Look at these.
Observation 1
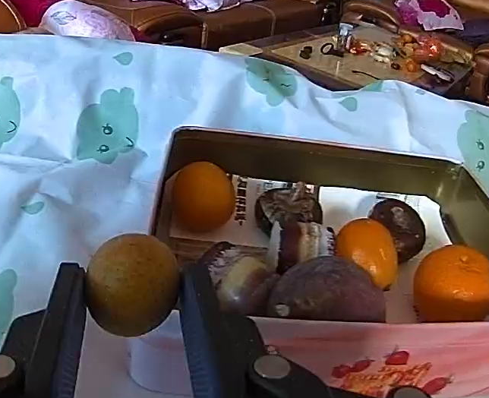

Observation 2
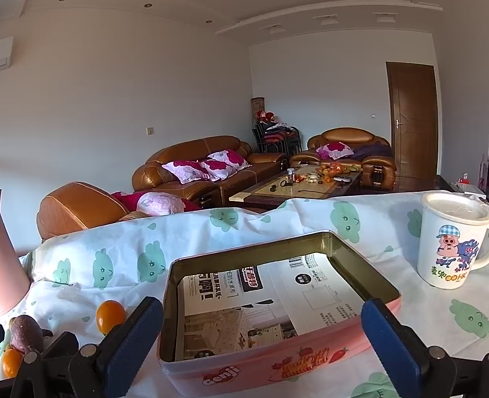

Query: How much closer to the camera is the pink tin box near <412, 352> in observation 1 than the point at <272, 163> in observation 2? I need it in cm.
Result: 323.7 centimeters.
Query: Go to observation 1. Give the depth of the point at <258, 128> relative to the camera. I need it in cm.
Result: 31.9 centimeters.
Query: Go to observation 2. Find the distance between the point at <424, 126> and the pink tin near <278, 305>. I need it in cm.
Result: 446.4 centimeters.
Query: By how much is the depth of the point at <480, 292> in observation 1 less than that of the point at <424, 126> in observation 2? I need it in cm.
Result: 296.1 centimeters.
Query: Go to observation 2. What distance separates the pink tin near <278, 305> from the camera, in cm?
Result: 23.2 centimeters.
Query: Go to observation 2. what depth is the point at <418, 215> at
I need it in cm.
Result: 30.0 centimeters.
